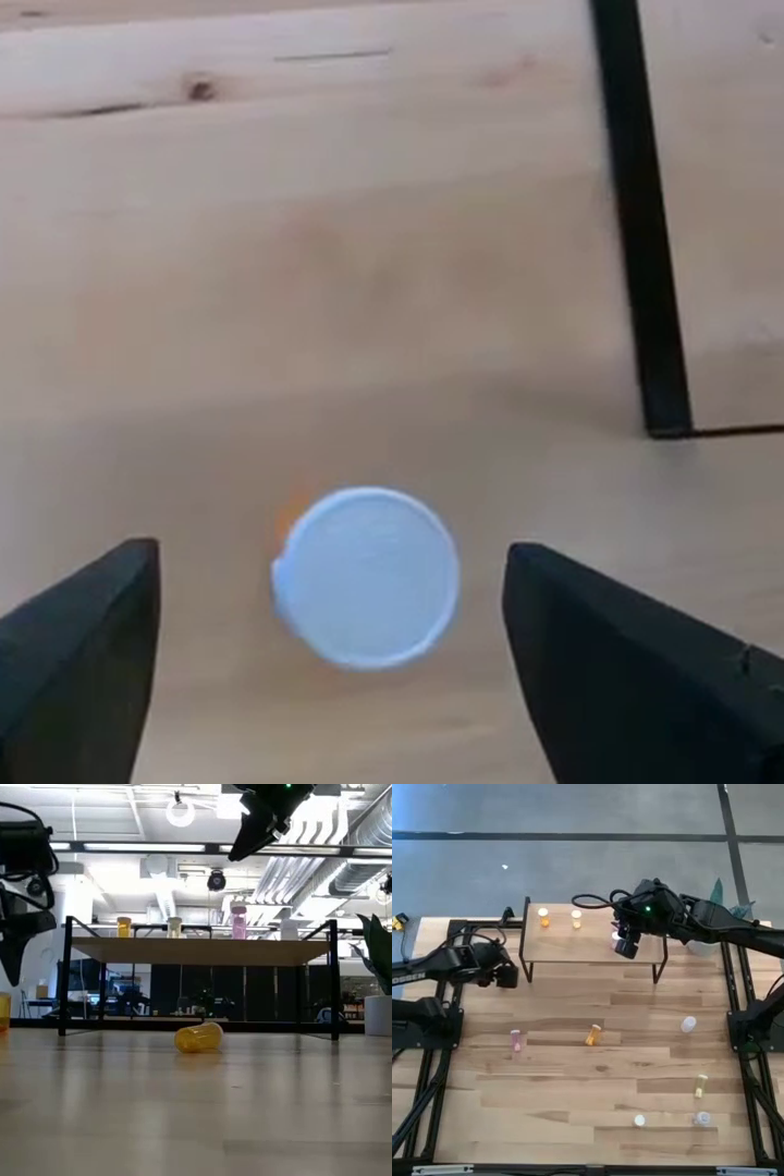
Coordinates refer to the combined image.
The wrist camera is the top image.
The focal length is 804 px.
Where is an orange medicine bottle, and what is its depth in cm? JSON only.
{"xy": [365, 576], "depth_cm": 11.6}
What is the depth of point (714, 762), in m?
0.066
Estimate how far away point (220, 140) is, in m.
0.176
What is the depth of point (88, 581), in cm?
8.9
